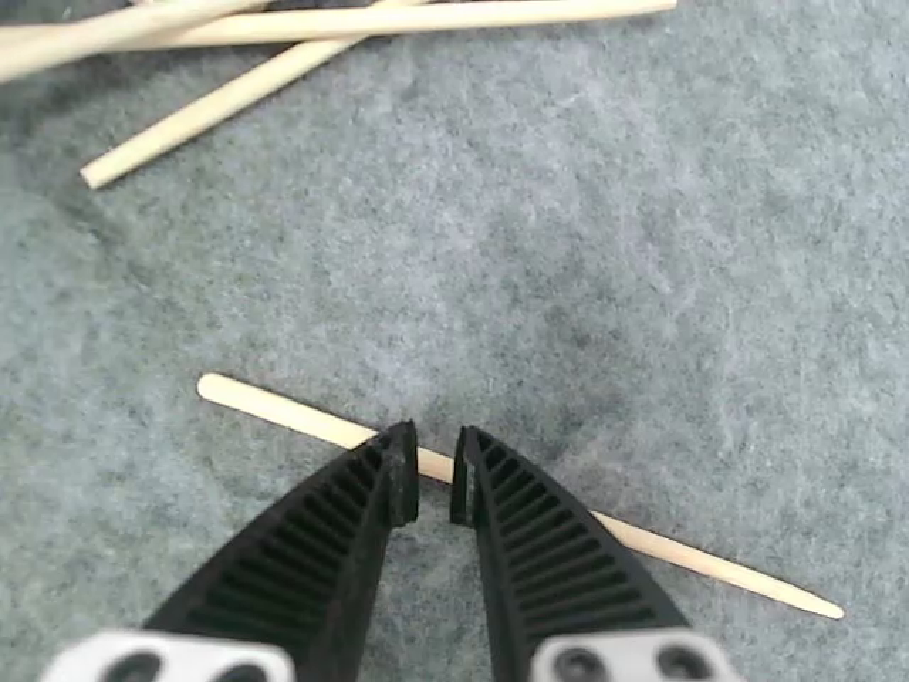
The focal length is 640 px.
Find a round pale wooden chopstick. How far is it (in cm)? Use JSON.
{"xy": [294, 63], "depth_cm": 14.8}
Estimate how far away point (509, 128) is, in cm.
17.2
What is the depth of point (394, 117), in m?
0.160
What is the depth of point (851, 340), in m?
0.209
